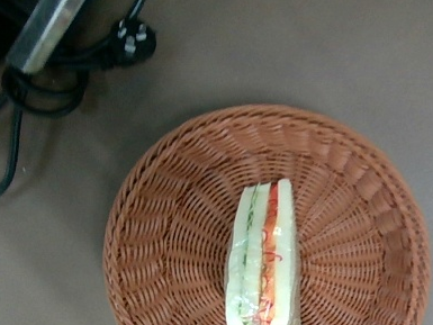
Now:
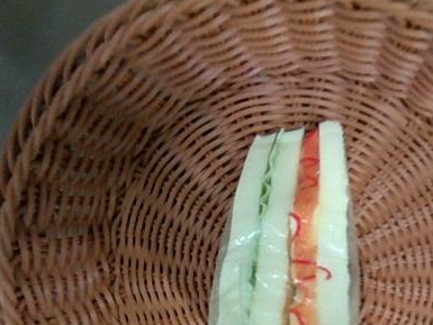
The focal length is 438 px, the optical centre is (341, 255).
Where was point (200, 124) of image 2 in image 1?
[214, 180]
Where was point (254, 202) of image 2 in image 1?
[244, 224]
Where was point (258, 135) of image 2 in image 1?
[246, 187]
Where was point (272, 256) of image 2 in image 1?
[254, 251]
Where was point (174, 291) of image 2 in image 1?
[201, 276]
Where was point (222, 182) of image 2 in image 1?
[226, 213]
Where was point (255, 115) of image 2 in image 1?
[244, 175]
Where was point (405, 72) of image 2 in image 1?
[323, 151]
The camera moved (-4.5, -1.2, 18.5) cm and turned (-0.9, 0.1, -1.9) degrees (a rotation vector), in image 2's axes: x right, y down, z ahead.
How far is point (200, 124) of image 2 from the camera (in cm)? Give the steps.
In image 1: (214, 180)
Lens distortion: small
Corrected for the turn = (214, 180) rotated by (0.9, -0.1, 1.9) degrees = (215, 169)
Parallax in y = 169 - 124 = 45 px
Pixels from centre = 169 - 255 = -86 px
Depth = (focal length × move down - pixels from centre × move ahead) / parallax = (438 × (-1.2) - (-86) × 18.5) / 45 = (-525.6 - (-1591)) / 45 = 1065.4 / 45 = 23.7 cm
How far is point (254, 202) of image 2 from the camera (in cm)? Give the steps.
In image 1: (244, 224)
Lens distortion: small
Corrected for the turn = (244, 224) rotated by (0.9, -0.1, 1.9) degrees = (244, 214)
Parallax in y = 214 - 202 = 12 px
Pixels from centre = 214 - 255 = -41 px
Depth = (focal length × move down - pixels from centre × move ahead) / parallax = (438 × (-1.2) - (-41) × 18.5) / 12 = (-525.6 - (-758.5)) / 12 = 232.9 / 12 = 19.4 cm
